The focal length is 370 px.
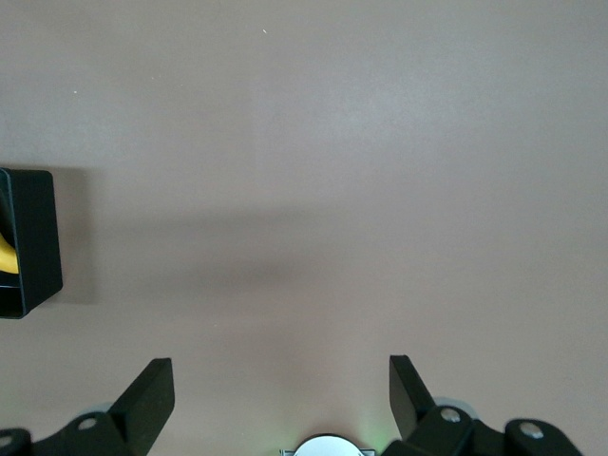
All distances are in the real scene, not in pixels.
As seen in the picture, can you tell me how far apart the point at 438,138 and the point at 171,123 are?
0.443 metres

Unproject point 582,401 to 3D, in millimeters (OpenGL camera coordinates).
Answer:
(519, -323, -685)

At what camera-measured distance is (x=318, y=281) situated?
66.3 centimetres

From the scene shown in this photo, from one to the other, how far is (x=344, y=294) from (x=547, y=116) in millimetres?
442

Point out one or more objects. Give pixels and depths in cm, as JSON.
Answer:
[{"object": "box", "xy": [33, 237], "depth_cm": 60.0}]

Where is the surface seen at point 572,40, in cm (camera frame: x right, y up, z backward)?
(40.5, 28.8, -55.5)

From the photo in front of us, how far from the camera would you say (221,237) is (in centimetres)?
65.5

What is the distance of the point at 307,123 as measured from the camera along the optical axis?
1.980ft

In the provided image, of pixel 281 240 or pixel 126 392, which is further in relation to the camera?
pixel 281 240

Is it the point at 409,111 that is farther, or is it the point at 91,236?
the point at 91,236

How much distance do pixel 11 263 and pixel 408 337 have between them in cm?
73.8

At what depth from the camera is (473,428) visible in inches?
3.93

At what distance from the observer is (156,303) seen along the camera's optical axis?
2.267ft

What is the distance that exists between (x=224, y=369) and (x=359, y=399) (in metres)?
0.269

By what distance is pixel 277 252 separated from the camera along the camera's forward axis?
655 millimetres

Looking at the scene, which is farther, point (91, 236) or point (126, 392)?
point (91, 236)

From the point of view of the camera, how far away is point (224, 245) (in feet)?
2.158

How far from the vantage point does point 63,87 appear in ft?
2.010
